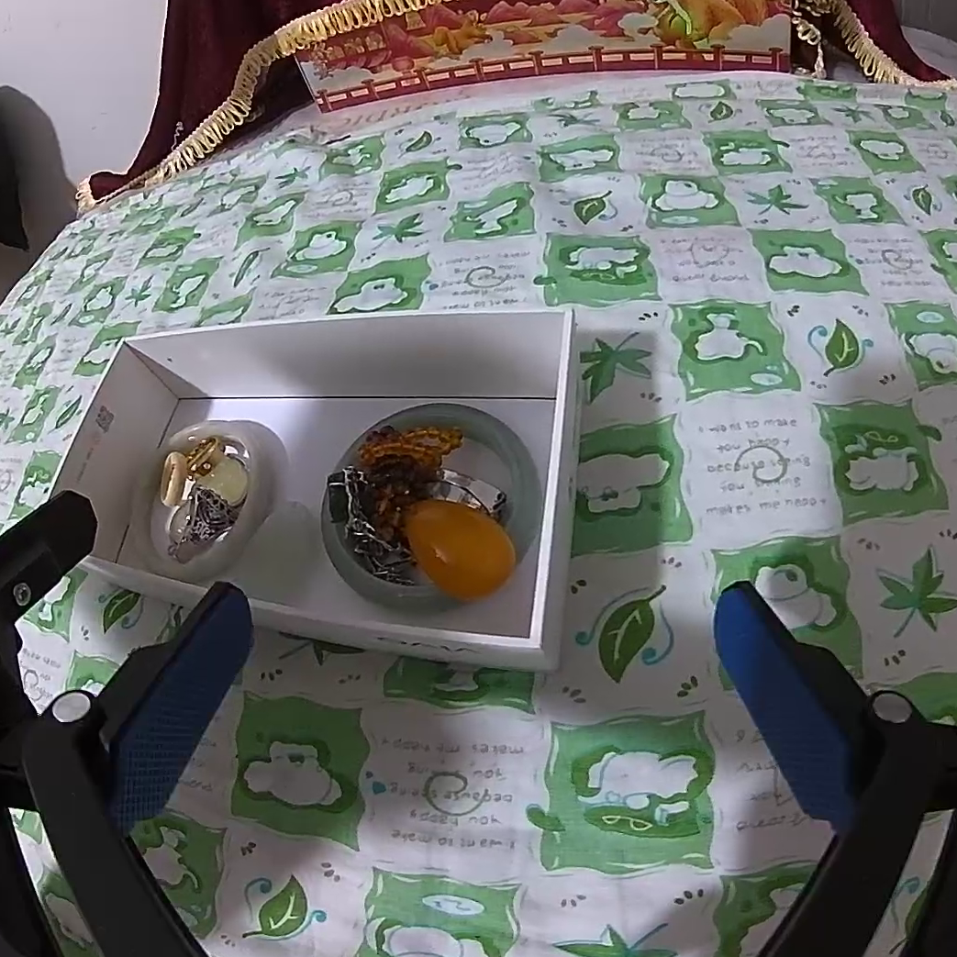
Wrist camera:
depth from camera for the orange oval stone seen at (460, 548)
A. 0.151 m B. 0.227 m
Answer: A
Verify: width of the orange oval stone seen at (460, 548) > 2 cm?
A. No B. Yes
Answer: B
